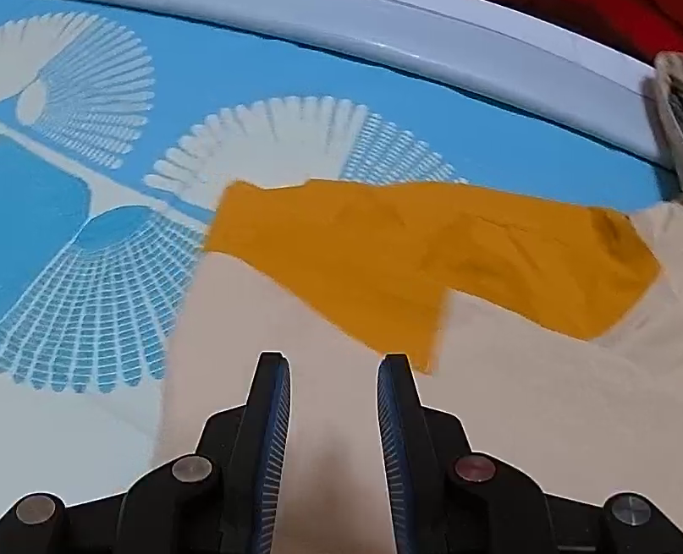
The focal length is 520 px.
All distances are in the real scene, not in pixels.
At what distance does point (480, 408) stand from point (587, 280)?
13.2 centimetres

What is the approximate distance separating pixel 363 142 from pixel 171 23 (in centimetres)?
23.4

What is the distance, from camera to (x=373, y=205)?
35.5 centimetres

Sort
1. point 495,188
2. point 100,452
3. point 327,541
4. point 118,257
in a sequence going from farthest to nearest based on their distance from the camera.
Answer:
point 495,188 → point 118,257 → point 100,452 → point 327,541

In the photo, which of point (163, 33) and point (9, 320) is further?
point (163, 33)

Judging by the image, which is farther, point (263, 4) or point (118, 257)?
point (263, 4)

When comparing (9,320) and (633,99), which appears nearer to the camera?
(9,320)

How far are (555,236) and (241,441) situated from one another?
334 millimetres

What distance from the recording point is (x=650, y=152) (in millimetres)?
439

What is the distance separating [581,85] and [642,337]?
269 mm

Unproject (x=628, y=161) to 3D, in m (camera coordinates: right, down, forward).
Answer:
(0.278, -0.106, 0.441)

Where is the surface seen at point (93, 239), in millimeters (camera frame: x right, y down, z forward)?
(-168, -23, 326)

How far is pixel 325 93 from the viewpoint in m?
0.422

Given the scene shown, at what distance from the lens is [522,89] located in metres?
0.439

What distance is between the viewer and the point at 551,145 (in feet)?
1.420

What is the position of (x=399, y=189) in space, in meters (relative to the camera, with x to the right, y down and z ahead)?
(0.042, -0.062, 0.367)

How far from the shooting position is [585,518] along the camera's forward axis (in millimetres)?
75

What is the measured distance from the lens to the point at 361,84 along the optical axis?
1.427 ft

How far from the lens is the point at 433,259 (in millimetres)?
342

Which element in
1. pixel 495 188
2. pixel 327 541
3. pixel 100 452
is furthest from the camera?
pixel 495 188

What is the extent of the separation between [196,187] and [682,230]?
364 mm

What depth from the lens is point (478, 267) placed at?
0.343 metres

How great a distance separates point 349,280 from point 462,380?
0.091 metres
